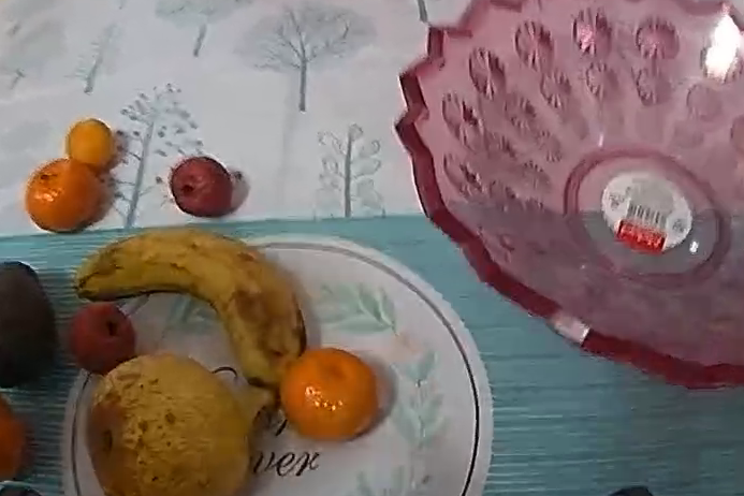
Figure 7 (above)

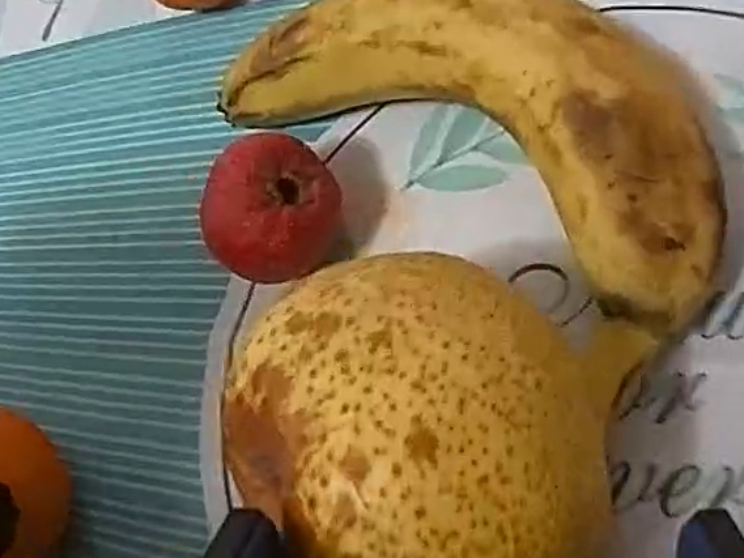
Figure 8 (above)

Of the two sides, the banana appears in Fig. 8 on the right.
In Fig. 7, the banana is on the left.
